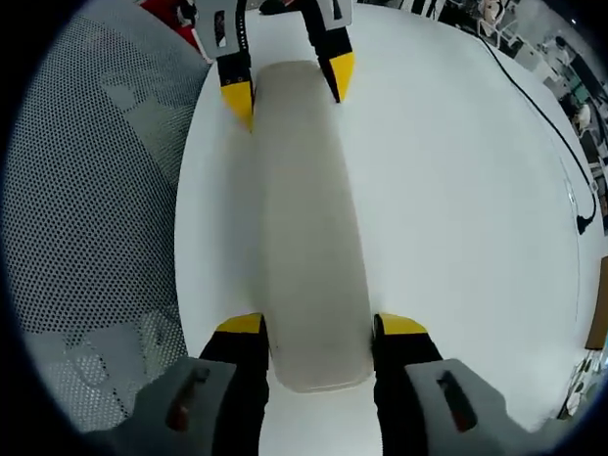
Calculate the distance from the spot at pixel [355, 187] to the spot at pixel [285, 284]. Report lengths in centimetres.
8.4
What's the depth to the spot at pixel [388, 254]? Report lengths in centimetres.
12.9
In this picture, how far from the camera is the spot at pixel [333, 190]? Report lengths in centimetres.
10.8
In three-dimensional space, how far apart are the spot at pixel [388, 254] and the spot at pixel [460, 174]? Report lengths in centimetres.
10.2
